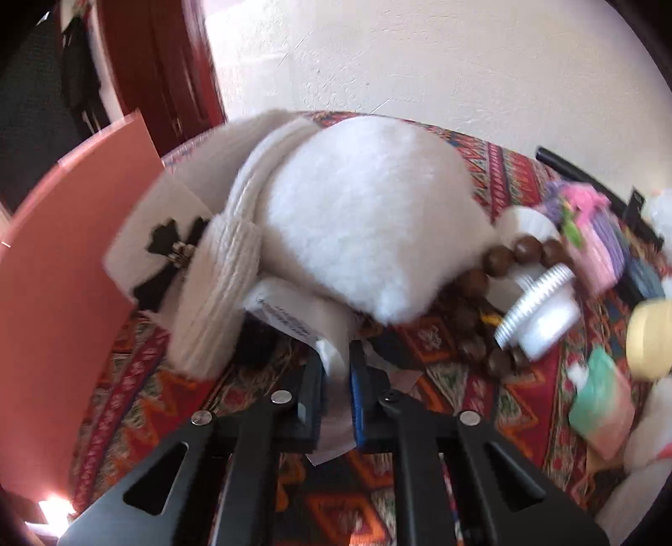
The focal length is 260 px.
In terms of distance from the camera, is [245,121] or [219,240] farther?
[245,121]

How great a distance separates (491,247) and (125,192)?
263 mm

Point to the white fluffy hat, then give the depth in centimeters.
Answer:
(360, 219), 11.6 centimeters

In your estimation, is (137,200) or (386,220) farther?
(137,200)

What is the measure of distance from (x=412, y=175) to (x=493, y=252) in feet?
0.21

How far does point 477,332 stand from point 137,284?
0.669ft

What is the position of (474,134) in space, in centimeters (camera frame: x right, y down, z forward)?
(28.4, -28.9, 40.3)

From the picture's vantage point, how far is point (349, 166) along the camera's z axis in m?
0.13

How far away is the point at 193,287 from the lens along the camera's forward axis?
0.12 metres

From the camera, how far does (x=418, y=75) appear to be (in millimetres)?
371

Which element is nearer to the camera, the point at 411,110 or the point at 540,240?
the point at 540,240

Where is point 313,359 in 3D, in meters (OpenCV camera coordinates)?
(-0.008, 0.034, 0.105)

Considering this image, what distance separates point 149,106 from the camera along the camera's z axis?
0.95 m

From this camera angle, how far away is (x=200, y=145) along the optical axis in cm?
15.5

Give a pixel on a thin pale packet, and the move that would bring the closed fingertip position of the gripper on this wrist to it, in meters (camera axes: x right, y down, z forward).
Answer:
[331, 357], offset (-0.002, -0.003, -0.022)

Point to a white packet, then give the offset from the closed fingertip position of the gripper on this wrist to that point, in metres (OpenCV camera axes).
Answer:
(308, 325), offset (-0.012, -0.016, -0.016)

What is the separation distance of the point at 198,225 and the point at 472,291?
0.535 ft

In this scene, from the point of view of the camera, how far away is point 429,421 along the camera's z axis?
0.06 m

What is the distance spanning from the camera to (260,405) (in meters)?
0.07

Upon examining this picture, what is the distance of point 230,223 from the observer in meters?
0.12
